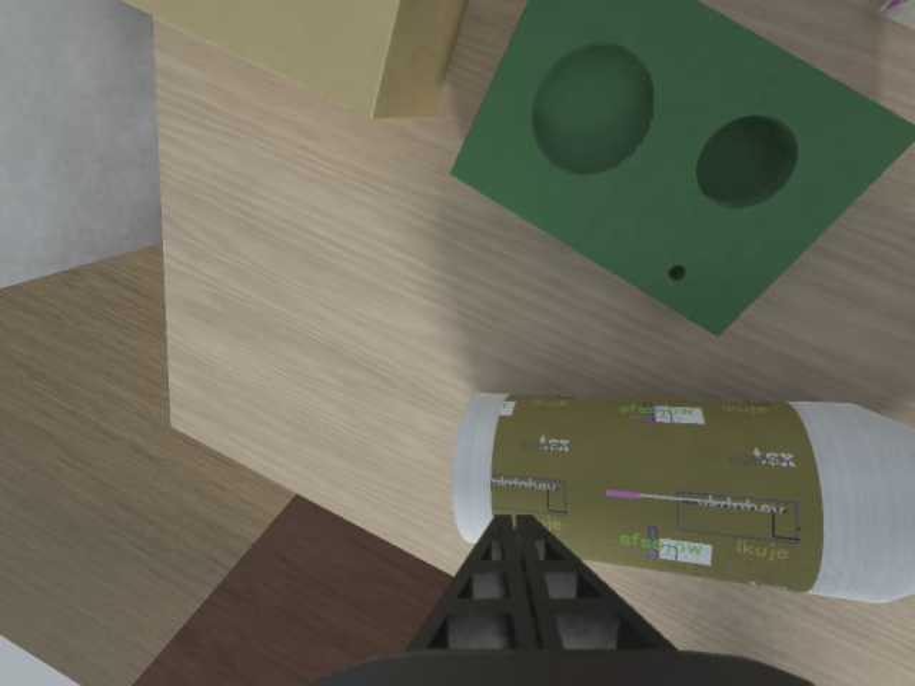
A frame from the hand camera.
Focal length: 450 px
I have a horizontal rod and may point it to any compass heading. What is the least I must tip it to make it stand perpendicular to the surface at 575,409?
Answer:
~0 degrees.
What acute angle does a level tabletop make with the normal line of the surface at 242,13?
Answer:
~90 degrees.
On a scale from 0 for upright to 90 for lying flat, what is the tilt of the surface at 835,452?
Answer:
~25 degrees.
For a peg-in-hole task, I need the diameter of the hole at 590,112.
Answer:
~4 cm.
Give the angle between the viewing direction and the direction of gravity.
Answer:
~32 degrees.
